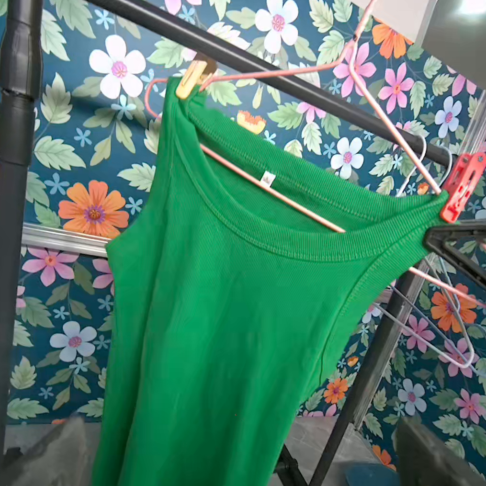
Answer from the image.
> To aim the TCP right at the peach clothespin at pixel (194, 76), is that up or down in the image?
a. up b. down
a
> How far forward, along the gripper's axis, is the red clothespin at pixel (460, 188) from the tips of the jaws?
a. 18.6 cm b. 70.2 cm c. 36.1 cm
a
> Measure the sideways offset of the peach clothespin at pixel (194, 76) from the jaws.
a. right 5.0 cm b. left 5.0 cm
b
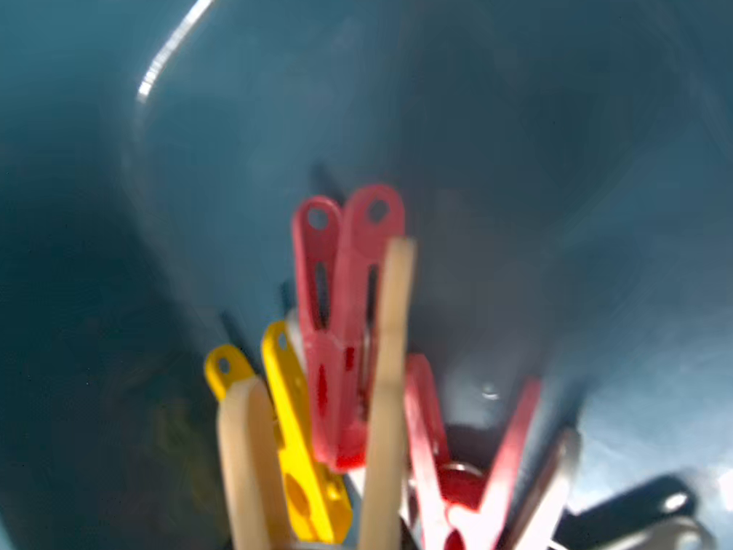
> To aim the TCP right at the bin at pixel (40, 141), is that up or down in the image?
a. up b. down
a
> How far forward, along the gripper's axis, is the bin at pixel (40, 141) from the tips of the jaws?
a. 3.8 cm b. 6.1 cm
b
> Measure the sideways offset of the bin at pixel (40, 141) from the jaws.
a. right 6.9 cm b. left 6.9 cm
b
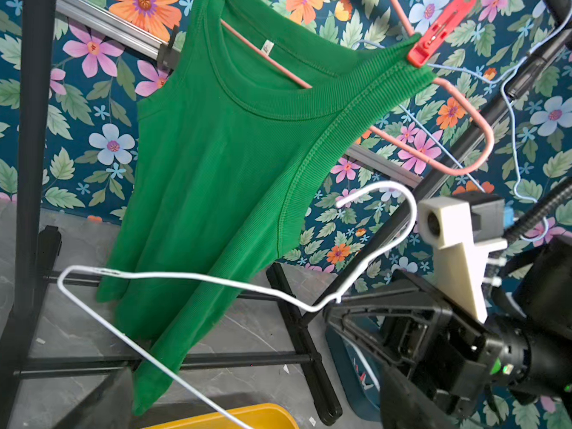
> To aim the TCP right at the red clothespin at pixel (436, 31), is that up or down in the image?
a. down b. up
b
> How far forward, along the gripper's axis, is the red clothespin at pixel (436, 31) from the tips of the jaws?
a. 17.2 cm b. 9.3 cm
a
> Measure the sideways offset of the red clothespin at pixel (436, 31) from the jaws.
a. right 12.3 cm b. left 12.3 cm
a
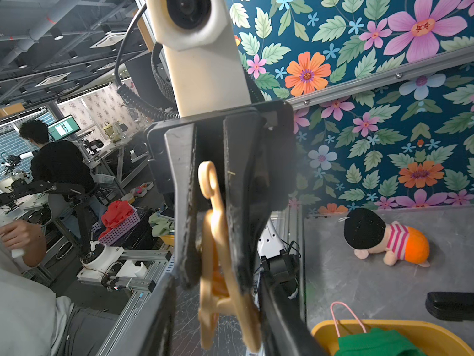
> To aim the TCP right at the peach clothespin at pixel (212, 234), is that up or down in the image?
a. up b. down
a
